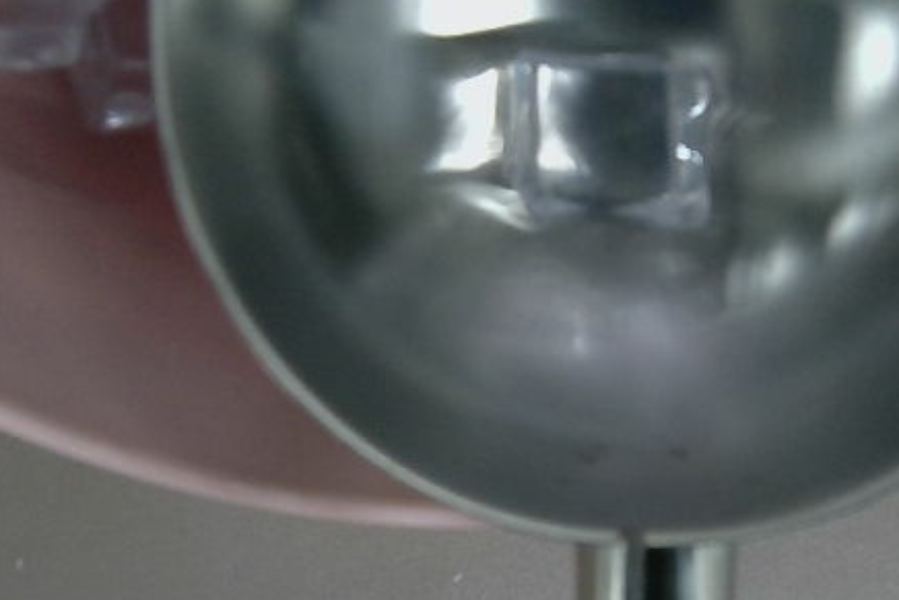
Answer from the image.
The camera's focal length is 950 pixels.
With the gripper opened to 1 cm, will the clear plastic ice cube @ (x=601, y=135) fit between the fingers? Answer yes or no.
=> no
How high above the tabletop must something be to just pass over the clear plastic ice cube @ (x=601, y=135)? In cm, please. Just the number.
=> 7.6
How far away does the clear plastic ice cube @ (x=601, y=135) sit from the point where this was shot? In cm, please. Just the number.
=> 10.4
